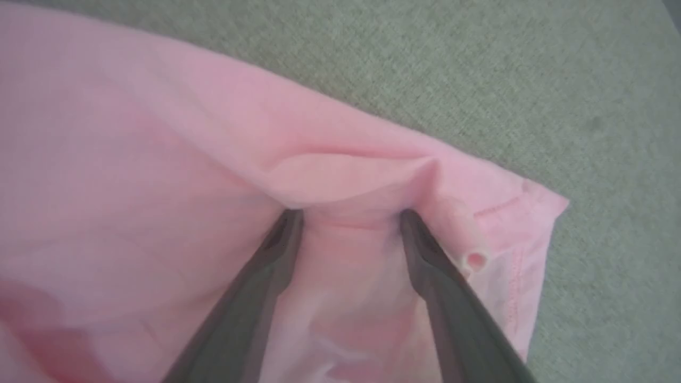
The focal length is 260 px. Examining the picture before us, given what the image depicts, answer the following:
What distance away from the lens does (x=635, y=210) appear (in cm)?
11.2

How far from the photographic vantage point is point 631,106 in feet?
0.355

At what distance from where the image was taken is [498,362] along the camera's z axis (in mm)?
56

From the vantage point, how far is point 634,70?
10.7 cm

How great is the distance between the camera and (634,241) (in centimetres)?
11.3

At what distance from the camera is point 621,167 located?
109 millimetres

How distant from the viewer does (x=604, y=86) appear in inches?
4.18

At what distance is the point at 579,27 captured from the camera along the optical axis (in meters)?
0.103
